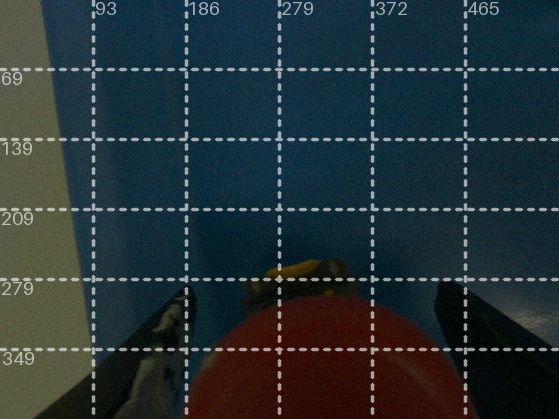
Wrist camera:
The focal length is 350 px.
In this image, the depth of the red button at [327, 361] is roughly 5.8 centimetres.
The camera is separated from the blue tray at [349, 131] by 11.7 centimetres.
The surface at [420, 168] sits 11.5 centimetres from the camera.
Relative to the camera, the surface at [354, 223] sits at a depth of 11.4 centimetres.
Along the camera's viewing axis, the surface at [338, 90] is 11.8 centimetres out.
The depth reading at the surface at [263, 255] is 11.4 centimetres.
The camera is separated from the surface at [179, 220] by 11.1 centimetres.
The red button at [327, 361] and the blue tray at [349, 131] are 8.0 centimetres apart.
